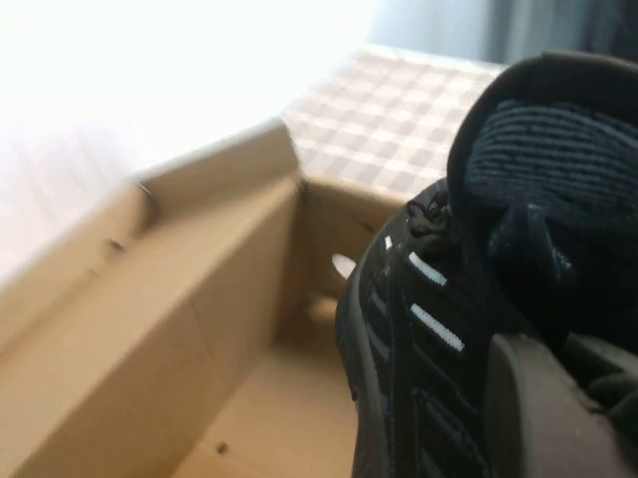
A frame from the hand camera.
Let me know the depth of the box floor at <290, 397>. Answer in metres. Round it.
0.45
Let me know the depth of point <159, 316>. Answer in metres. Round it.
0.35
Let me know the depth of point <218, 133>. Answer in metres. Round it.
0.65
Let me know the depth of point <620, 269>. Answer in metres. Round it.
0.13
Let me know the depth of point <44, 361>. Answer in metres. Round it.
0.40
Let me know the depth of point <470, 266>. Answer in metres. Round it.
0.14
